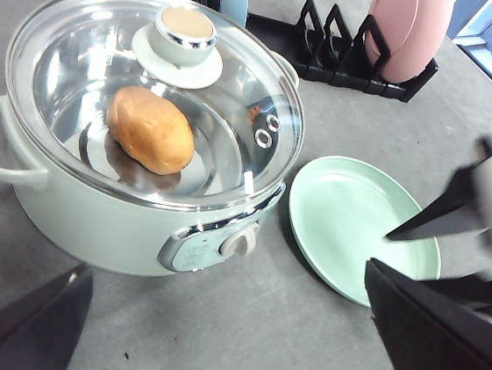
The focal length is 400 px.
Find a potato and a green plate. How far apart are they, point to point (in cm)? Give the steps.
Potato: at (152, 131), depth ≈ 35.4 cm
Green plate: at (347, 204), depth ≈ 52.7 cm
Gap in the image plane ≈ 23.6 cm
Depth gap = 52.7 - 35.4 = 17.3 cm
Total distance = sqrt(gap in the image plane^2 + depth gap^2) = sqrt(23.6^2 + 17.3^2) = 29.3 cm
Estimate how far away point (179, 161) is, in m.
0.369
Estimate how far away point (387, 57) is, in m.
0.647
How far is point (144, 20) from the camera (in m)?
0.394
